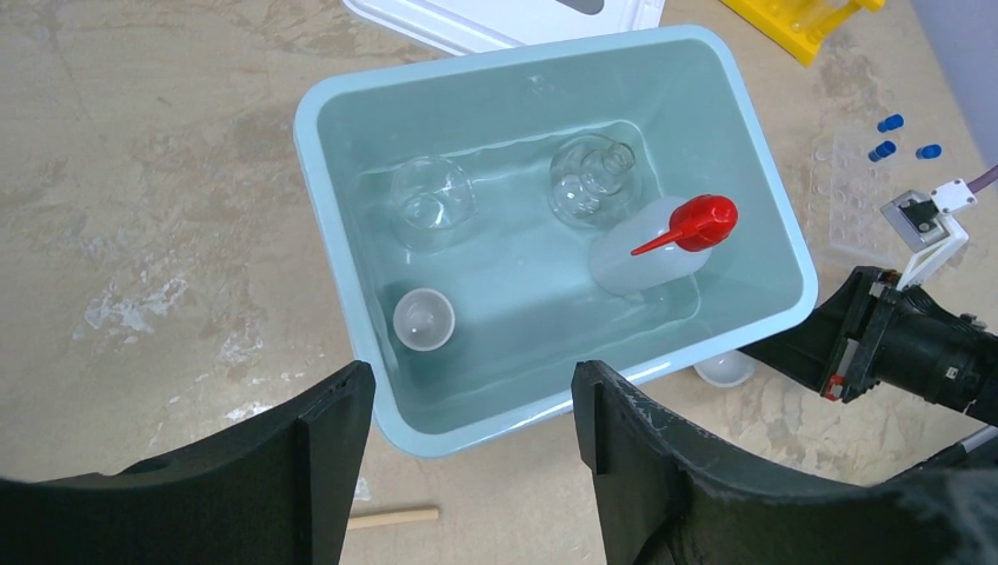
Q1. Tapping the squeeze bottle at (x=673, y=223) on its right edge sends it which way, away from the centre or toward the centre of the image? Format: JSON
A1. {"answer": "toward the centre"}

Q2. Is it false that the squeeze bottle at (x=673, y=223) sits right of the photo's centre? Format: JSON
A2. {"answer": "no"}

